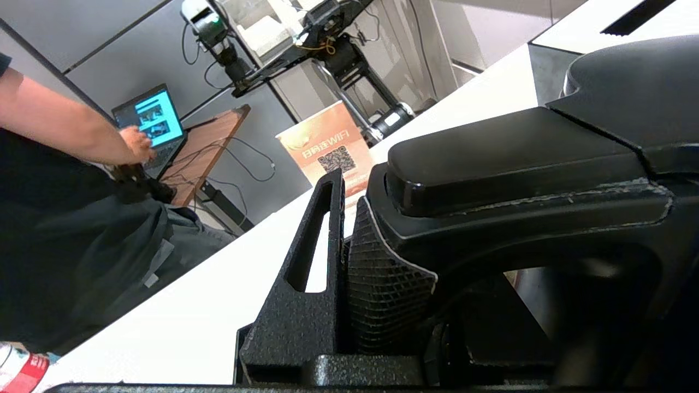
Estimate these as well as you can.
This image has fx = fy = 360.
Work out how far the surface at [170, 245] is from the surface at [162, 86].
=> 84.0 centimeters
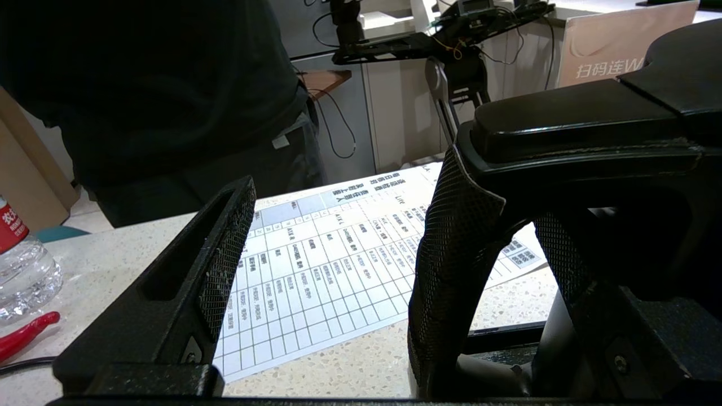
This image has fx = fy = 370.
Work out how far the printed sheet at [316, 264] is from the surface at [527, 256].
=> 18.1 centimeters
